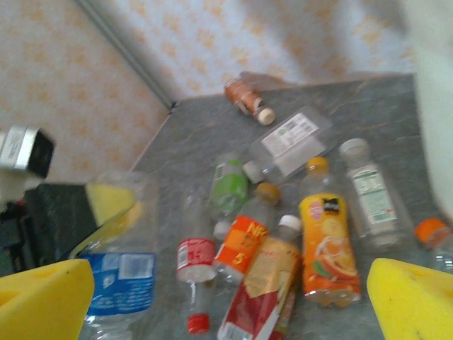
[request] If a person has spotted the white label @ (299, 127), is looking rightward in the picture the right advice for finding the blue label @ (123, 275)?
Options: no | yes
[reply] no
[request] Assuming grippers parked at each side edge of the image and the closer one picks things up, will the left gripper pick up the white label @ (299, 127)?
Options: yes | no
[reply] no
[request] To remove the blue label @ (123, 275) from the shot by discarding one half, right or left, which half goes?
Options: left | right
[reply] left
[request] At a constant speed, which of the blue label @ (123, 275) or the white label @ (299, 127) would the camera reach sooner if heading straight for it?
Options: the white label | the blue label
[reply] the blue label
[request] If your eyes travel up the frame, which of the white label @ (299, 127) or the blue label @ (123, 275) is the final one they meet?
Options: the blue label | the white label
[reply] the white label
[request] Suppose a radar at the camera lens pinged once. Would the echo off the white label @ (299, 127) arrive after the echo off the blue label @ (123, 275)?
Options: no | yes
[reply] yes
